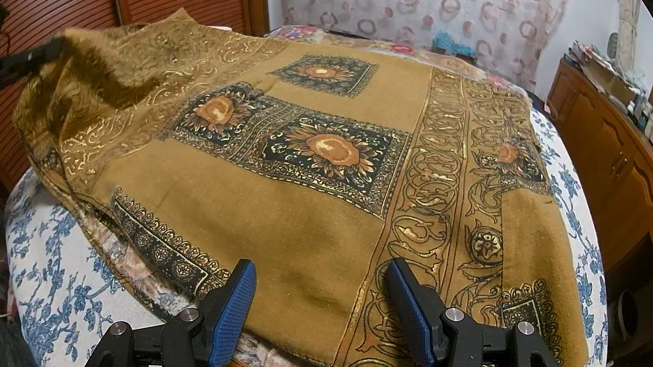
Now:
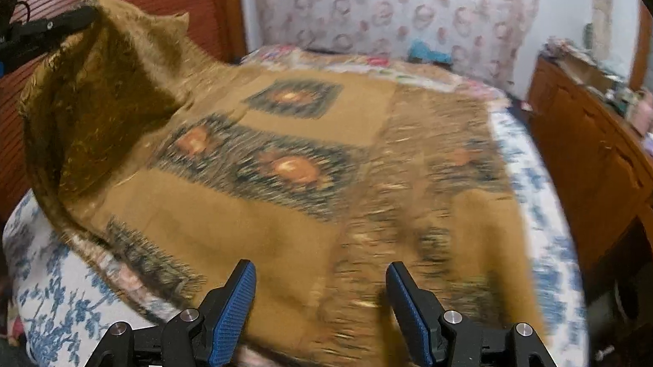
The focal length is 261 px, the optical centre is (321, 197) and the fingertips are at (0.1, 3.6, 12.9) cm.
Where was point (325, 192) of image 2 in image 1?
[367, 179]
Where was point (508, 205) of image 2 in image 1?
[554, 209]
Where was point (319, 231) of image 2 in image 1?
[361, 222]
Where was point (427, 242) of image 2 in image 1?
[478, 242]
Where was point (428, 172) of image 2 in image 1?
[474, 165]
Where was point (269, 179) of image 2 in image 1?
[304, 159]
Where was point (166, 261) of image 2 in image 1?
[181, 250]
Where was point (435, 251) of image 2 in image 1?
[486, 253]
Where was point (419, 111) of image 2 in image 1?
[459, 100]
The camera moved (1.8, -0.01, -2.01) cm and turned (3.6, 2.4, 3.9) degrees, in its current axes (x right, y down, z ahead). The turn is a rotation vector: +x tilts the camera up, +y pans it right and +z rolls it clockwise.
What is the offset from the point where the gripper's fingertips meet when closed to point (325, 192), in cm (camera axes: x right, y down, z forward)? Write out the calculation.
Match in image 1: (367, 179)
Lens distortion: small
With the camera's turn undone = (367, 179) rotated by (-3.6, -2.4, -3.9) degrees = (355, 193)
Disparity in x = 355 - 325 = 30 px
Pixels from centre = 355 - 321 = 34 px
Depth = (focal length * move right - pixels from centre * move ahead) / disparity = (261 * 1.8 - 34 * (-2.01)) / 30 = (469.8 - (-68.34)) / 30 = 538.14 / 30 = 17.9 cm
Right of the camera = (x - centre x) * depth / focal length = (325 - 321) * 17.9 / 261 = 0.3 cm
Down from the camera = (y - centre y) * depth / focal length = (192 - 197) * 17.9 / 261 = -0.3 cm
Offset = (right, down, depth) - fingertips = (0.3, -0.3, 17.9) - (0.1, 3.6, 12.9) = (0.2, -3.9, 5.0) cm
Between the fingers? no
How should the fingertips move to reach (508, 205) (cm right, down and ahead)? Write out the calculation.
Match in image 1: (554, 209)
Lens distortion: too large to triangulate
Depth by eye: about 14.0 cm
Right of the camera: about 12.4 cm
Down from the camera: about 0.5 cm
Offset = (right, down, depth) - fingertips = (12.4, 0.5, 14.0) - (0.1, 3.6, 12.9) = (12.3, -3.1, 1.1) cm
Between the fingers? no
